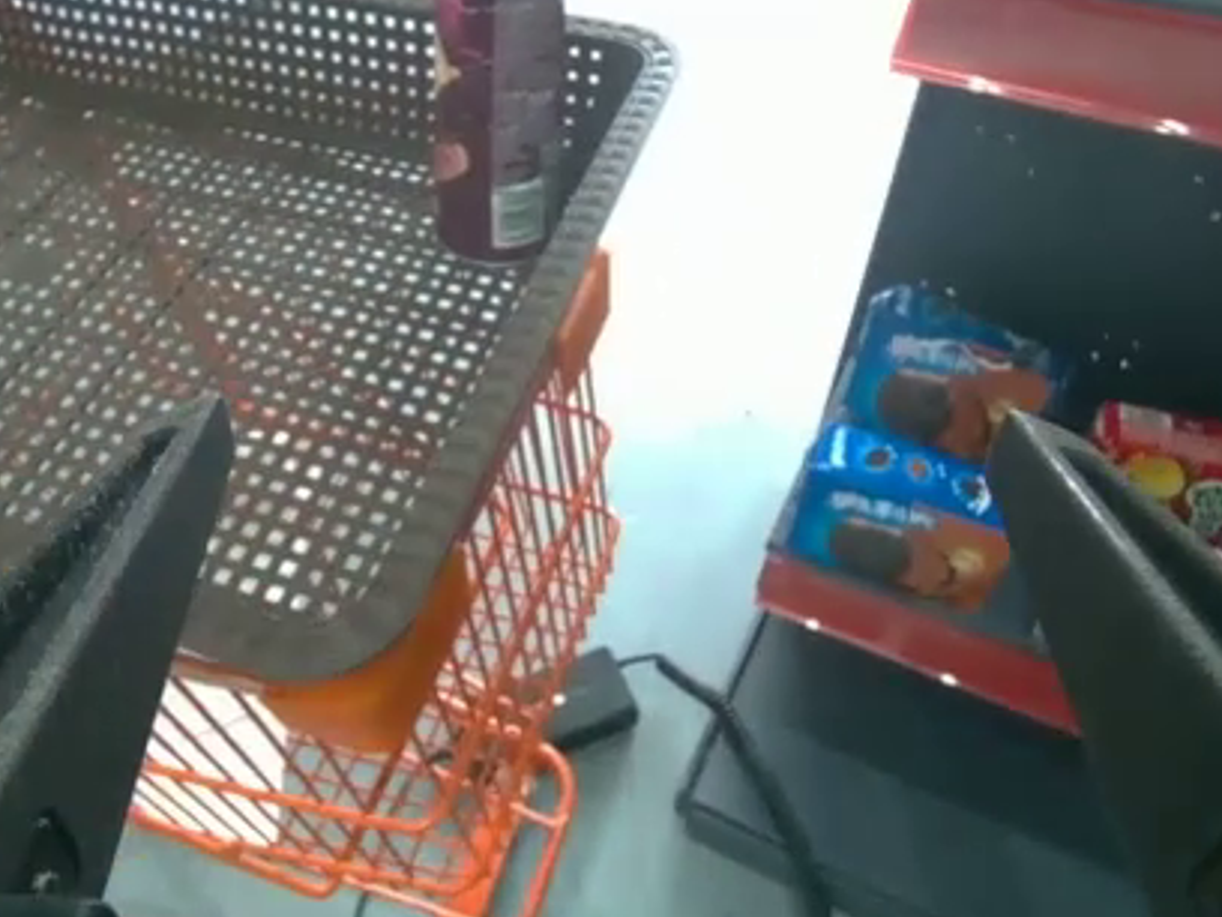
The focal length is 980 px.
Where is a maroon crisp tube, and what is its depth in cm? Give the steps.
Position in the image: (480, 94)
Endpoints: (435, 101), (561, 101)
Span in the image = 561 - 435 = 126 px
Real span: about 5.2 cm
Depth = focal length * real span / span in the image = 980 * 5.2 / 126 = 40.4 cm
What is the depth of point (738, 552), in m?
1.365
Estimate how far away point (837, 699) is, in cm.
112.2
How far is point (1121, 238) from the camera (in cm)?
68.7
